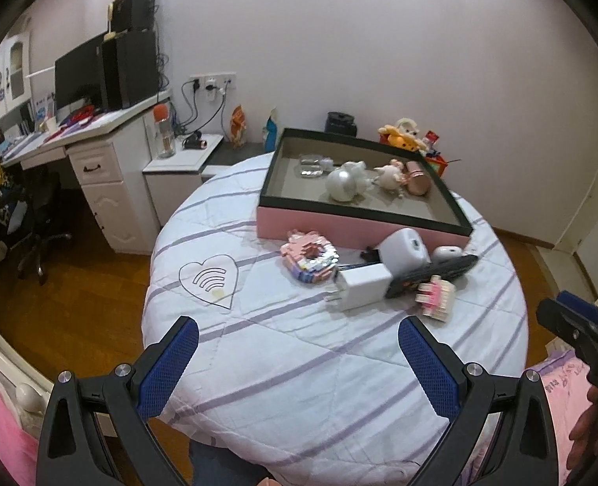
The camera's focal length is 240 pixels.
(1) Estimate how far the spot at pixel 128,315 lies from the spot at pixel 216,259 in the physical scene.
Solution: 38.5 inches
(2) In this photo, does the spot at pixel 216,259 lie less than 7.4 inches from the point the shot was taken from? Reply YES or NO.
Solution: NO
(3) What's the camera depth reading for the spot at pixel 236,112?
Solution: 40.2 inches
